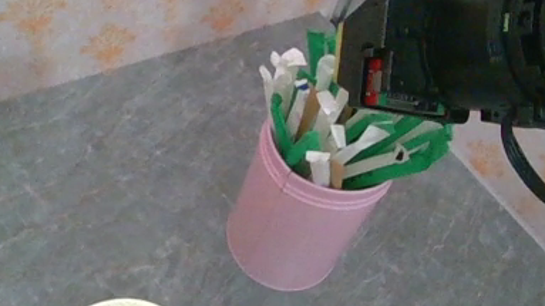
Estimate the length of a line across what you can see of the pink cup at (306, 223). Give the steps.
Actual size ≈ 9.7 cm
Edges: (241, 191), (349, 245)
Apparent size = sqrt((349 - 241)^2 + (245 - 191)^2) = 121 px
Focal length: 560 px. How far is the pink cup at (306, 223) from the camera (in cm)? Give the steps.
Depth = focal length * actual size / apparent size = 560 * 9.7 / 121 = 44.9 cm
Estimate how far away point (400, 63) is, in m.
0.239
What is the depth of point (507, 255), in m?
0.570
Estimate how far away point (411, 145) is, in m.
0.350
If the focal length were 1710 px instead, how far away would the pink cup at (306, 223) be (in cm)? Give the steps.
Depth = focal length * actual size / apparent size = 1710 * 9.7 / 121 = 137.1 cm
